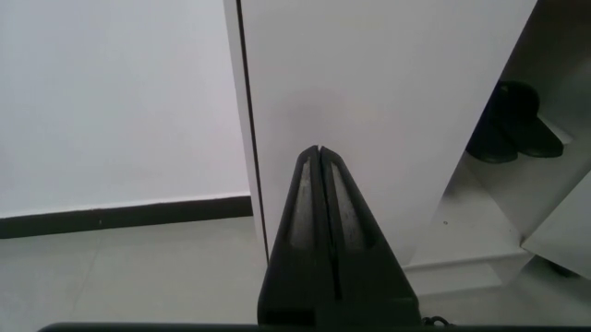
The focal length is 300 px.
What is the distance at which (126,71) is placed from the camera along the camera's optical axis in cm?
48.2

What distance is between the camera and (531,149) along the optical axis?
398mm

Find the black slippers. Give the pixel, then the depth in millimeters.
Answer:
(512, 125), 428 millimeters

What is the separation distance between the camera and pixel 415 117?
0.282 m

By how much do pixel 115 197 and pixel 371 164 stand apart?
58.6 cm

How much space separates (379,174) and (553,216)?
33.9 cm

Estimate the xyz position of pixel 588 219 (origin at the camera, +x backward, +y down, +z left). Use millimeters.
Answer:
(-425, 70, -419)

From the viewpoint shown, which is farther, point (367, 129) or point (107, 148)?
point (107, 148)

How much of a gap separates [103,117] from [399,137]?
50.0 centimetres

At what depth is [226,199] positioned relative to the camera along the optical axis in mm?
690

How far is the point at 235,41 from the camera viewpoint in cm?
20.6

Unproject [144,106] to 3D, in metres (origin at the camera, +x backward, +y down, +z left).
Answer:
(-0.525, -0.111, 0.260)

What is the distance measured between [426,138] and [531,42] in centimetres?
36.4

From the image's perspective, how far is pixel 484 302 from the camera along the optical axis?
598 millimetres

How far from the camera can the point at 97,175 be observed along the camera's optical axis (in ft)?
2.014

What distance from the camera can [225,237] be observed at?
27.17 inches

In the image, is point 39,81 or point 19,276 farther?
point 19,276

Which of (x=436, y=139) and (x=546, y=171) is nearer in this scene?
(x=436, y=139)
